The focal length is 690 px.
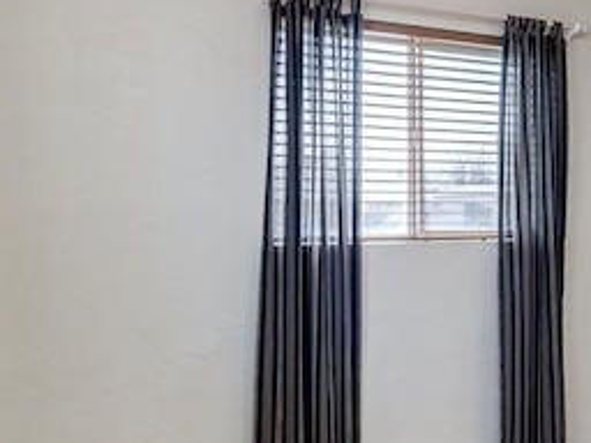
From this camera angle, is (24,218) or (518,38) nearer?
(24,218)

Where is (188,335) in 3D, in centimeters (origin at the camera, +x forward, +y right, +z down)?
(272, -40, 43)

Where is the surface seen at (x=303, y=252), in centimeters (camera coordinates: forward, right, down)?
(277, 4, 12)

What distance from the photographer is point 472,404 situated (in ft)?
10.5

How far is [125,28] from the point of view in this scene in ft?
8.50

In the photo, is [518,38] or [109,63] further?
[518,38]

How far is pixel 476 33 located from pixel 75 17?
173cm

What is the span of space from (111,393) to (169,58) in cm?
126

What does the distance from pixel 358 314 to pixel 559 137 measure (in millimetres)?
1291

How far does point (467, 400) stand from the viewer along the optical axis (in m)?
3.18

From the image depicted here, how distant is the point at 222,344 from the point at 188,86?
3.33 ft

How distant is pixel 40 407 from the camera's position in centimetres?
256

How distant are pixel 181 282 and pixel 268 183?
0.50m

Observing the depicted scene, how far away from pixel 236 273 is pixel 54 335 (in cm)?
69

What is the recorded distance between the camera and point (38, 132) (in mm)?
2506

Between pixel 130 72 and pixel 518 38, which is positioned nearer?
pixel 130 72

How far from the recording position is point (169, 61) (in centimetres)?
265

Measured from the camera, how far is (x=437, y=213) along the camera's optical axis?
122 inches

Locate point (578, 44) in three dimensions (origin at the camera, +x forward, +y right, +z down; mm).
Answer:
(3310, 1424, -889)

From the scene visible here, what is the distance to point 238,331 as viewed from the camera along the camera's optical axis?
2785 mm

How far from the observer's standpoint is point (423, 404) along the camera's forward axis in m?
3.10
